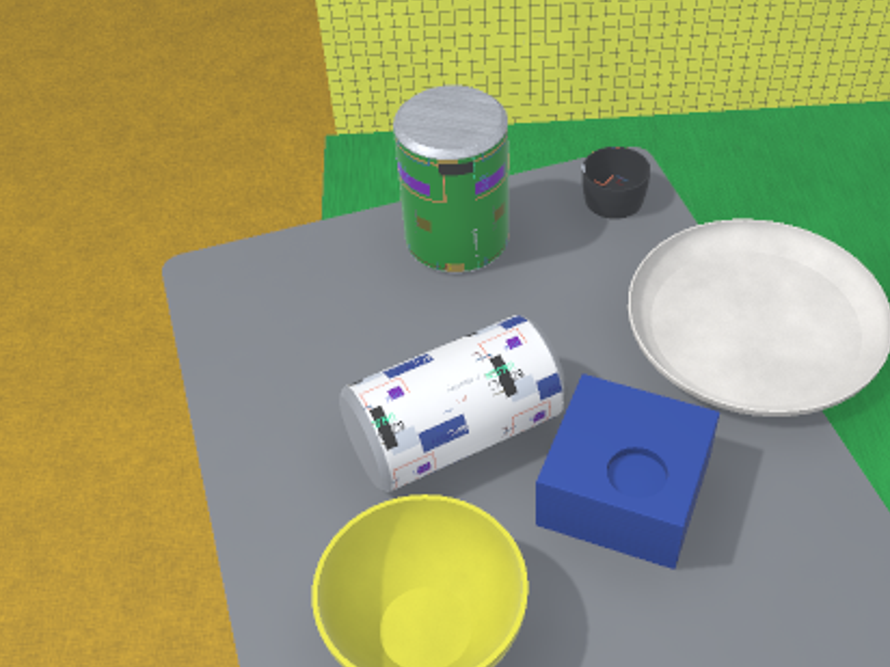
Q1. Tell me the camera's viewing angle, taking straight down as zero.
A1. 41 degrees

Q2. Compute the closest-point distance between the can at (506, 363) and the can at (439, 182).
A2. 84 mm

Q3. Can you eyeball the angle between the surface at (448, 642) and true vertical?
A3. 90 degrees

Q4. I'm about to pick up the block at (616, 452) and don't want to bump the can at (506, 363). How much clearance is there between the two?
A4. 5 mm

